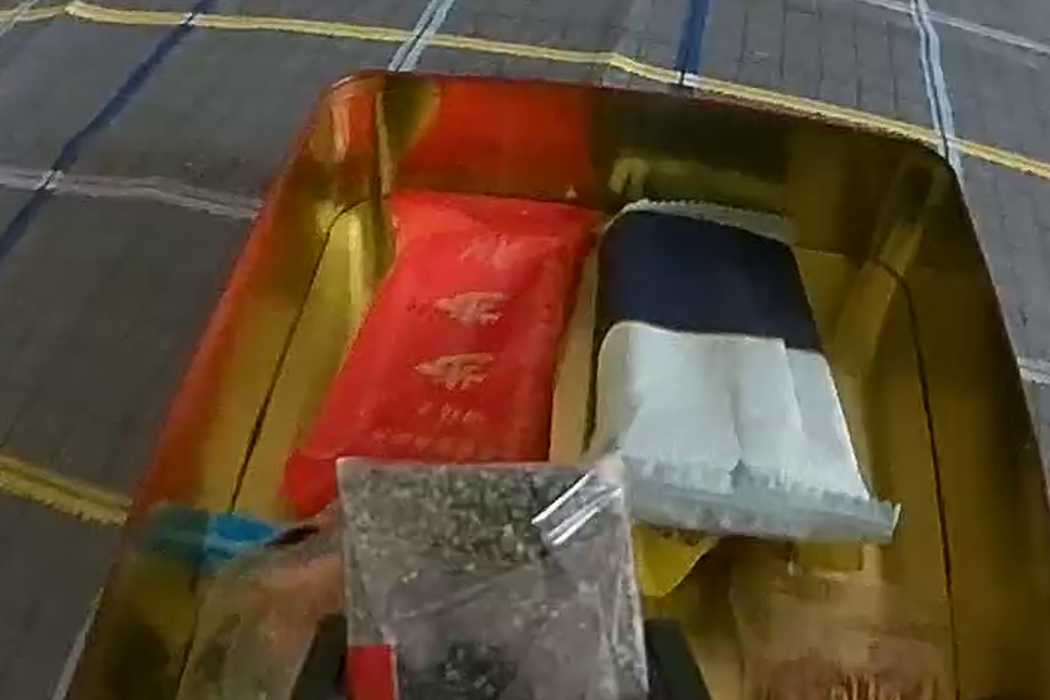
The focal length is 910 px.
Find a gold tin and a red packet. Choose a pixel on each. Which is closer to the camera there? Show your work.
Gold tin: at (1006, 411), depth ~ 18.1 cm
Red packet: at (455, 338), depth ~ 22.7 cm
Compare the depths: 18.1 < 22.7
Closer to the camera: gold tin
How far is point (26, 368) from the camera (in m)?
0.241
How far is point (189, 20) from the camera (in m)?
0.353
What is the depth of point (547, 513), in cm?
10.7
